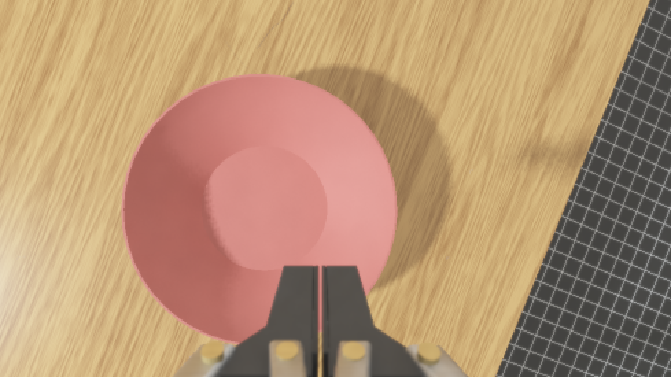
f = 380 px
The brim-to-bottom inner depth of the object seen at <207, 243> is 3cm.
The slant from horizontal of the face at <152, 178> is 44°.
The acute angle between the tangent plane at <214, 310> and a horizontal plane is 44°.
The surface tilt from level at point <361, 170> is 43°.
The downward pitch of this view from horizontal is 80°.
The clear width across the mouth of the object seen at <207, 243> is 13cm.
